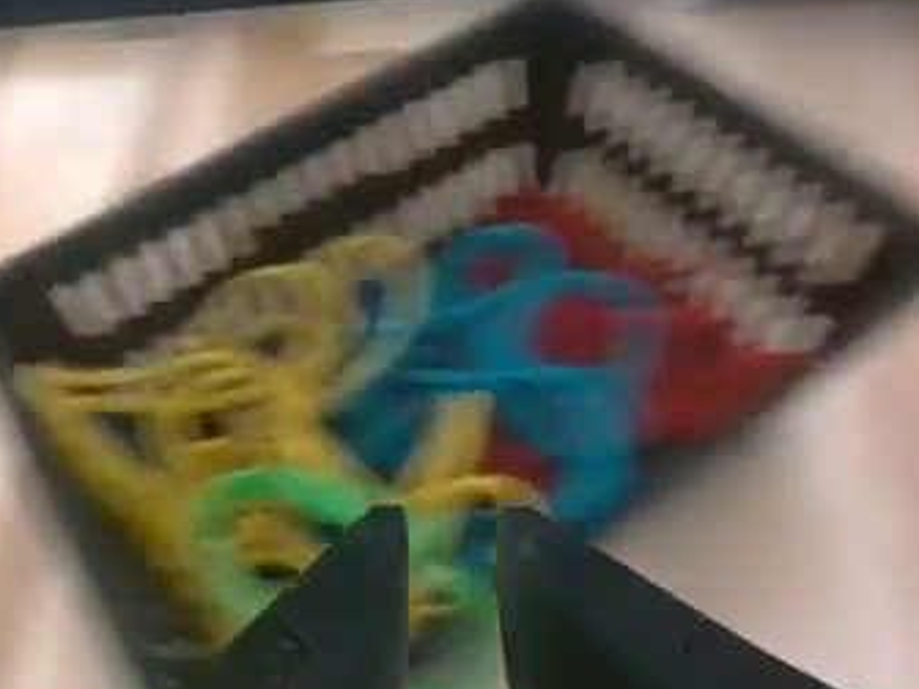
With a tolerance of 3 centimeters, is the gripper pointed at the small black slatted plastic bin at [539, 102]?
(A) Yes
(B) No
B
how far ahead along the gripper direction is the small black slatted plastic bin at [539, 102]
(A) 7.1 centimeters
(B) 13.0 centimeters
B
